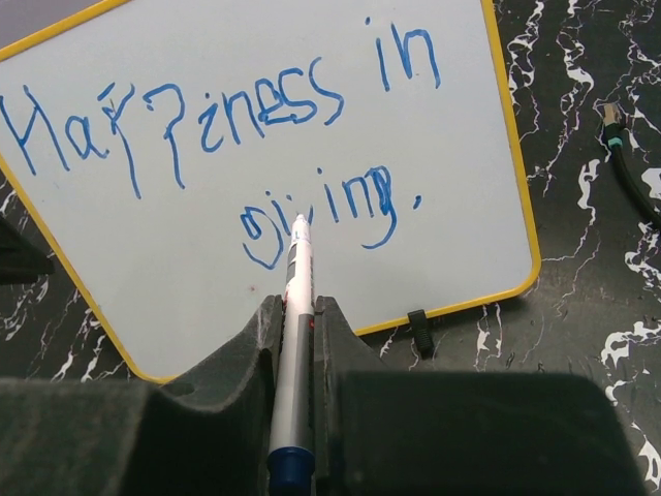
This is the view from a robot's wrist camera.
So how far away from us is the spot at column 344, row 330 in this picture? [mm] Roughly is fine. Just the number.

110

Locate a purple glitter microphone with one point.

Not in the image

Give a pixel on the white marker, and its distance along the optical axis in mm.

column 296, row 300, 136 mm

